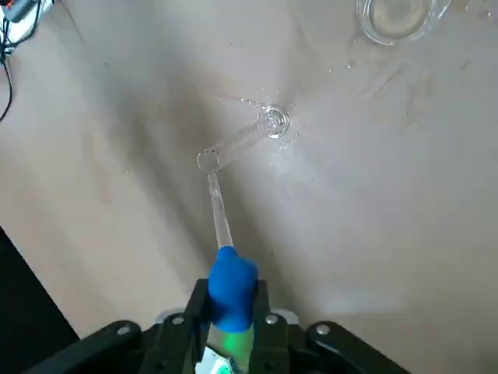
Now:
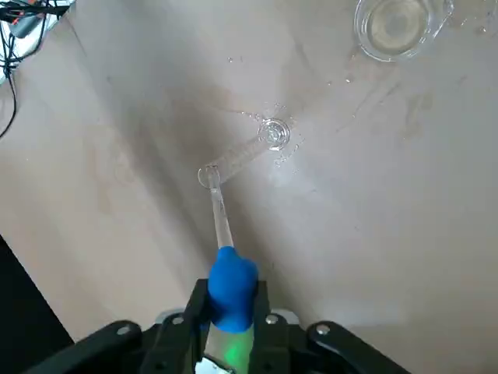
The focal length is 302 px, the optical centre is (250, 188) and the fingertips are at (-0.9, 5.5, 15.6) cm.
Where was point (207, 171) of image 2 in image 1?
[206, 156]
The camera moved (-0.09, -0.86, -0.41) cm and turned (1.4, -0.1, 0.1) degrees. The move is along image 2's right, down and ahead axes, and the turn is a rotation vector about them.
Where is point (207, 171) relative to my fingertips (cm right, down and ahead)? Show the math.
Match in image 1: (206, 156)
Lens distortion: small
Without the rotation = (206, 156) rotated by (-1.4, 0.1, -0.1) degrees = (207, 164)
Shift in y = 164 - 171 = -7 px, too small to triangulate
Estimated depth: about 36.0 cm
Right of the camera = (x - centre x) * depth / focal length = (207 - 250) * 36.0 / 302 = -5.1 cm
Down from the camera = (y - centre y) * depth / focal length = (171 - 188) * 36.0 / 302 = -2.0 cm
From the fingertips = (right, down, depth) - fingertips = (-5.1, -2.0, 36.0) - (-0.9, 5.5, 15.6) = (-4.2, -7.5, 20.4) cm
Between the fingers? no
